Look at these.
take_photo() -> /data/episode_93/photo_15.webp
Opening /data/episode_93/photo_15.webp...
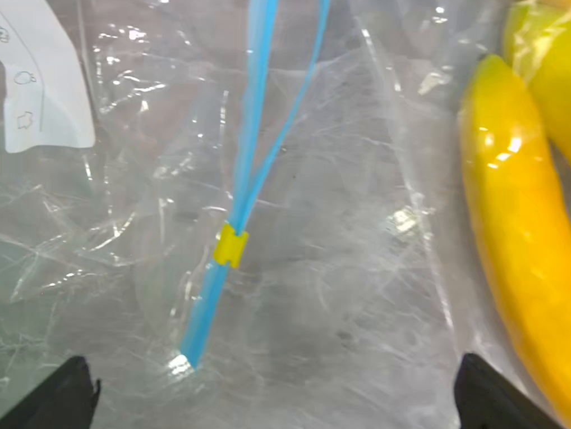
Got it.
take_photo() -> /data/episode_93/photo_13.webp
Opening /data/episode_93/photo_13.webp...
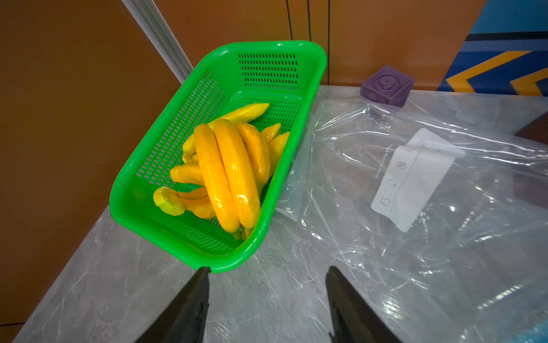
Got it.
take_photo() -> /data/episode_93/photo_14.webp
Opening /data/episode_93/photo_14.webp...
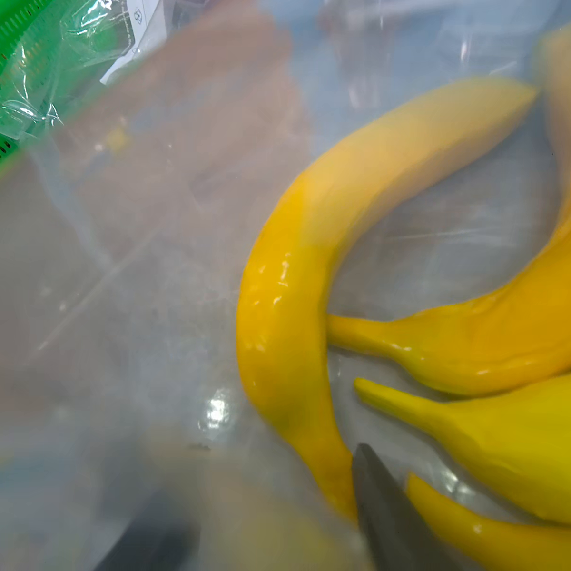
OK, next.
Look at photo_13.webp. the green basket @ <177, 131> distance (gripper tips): 14.1 in
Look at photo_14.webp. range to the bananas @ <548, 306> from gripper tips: 3.6 in
